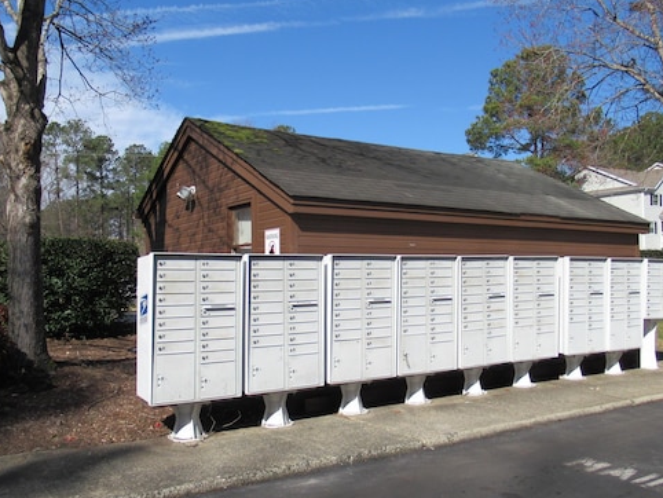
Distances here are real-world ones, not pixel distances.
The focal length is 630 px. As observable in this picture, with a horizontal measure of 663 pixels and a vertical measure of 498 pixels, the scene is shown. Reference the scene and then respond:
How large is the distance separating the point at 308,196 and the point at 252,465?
5385mm

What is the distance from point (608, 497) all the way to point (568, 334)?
15.2 feet

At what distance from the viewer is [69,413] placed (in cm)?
652

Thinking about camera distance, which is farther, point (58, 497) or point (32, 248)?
point (32, 248)

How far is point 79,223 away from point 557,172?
40090 millimetres

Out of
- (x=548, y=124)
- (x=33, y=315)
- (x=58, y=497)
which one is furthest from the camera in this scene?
(x=548, y=124)

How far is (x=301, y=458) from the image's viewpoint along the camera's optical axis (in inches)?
221

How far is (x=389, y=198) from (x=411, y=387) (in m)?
4.20

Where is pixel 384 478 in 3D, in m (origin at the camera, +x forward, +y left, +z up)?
(5.34, -0.45, -1.93)

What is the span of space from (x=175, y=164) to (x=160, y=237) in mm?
2201

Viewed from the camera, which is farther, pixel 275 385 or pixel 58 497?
pixel 275 385

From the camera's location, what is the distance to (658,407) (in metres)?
8.27

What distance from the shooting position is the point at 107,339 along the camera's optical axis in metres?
11.7

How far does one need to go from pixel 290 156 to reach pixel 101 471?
839cm

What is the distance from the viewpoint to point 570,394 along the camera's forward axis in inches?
343

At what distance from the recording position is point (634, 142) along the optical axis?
2172cm

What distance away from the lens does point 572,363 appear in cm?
976

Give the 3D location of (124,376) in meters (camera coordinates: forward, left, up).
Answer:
(8.16, 2.70, -1.66)

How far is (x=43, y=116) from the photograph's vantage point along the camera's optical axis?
8.04m

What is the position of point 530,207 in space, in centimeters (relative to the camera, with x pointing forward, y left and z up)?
(1389, -430, 91)

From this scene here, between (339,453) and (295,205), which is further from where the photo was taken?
(295,205)

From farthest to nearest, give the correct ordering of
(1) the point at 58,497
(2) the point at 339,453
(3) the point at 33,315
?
1. (3) the point at 33,315
2. (2) the point at 339,453
3. (1) the point at 58,497

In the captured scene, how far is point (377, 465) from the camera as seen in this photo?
5.69 metres
